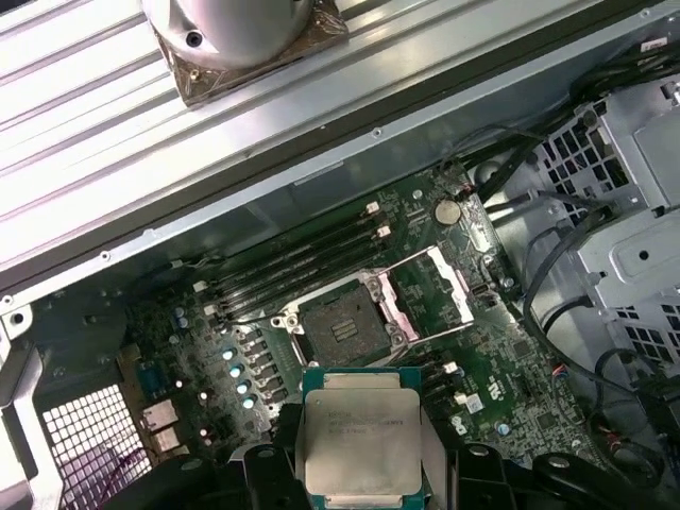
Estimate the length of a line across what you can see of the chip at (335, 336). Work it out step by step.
Real span ~ 6.4 cm
Edge pixels: (305, 350), (380, 317)
Span in pixels = sqrt((380 - 305)**2 + (350 - 317)**2) = 82 px
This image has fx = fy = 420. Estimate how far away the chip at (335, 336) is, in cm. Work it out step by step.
Distance = focal length * real span / span in pixels = 420 * 6.4 / 82 = 32.8 cm
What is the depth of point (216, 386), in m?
0.335
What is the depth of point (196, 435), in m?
0.329
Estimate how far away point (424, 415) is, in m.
0.148
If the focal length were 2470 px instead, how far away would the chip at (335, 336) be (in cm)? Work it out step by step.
Distance = focal length * real span / span in pixels = 2470 * 6.4 / 82 = 192.8 cm
